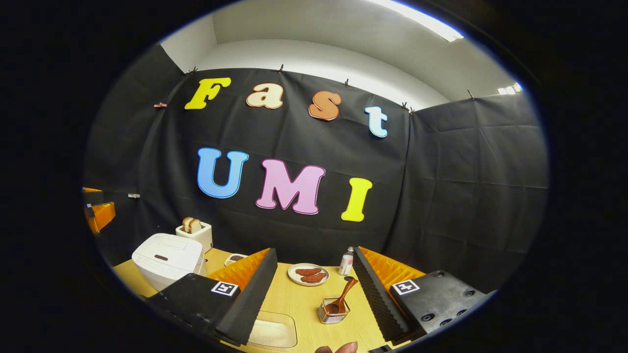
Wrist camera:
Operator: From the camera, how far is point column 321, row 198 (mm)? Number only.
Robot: 899
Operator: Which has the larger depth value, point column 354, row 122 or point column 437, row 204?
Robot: point column 354, row 122
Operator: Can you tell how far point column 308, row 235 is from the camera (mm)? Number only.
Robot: 874
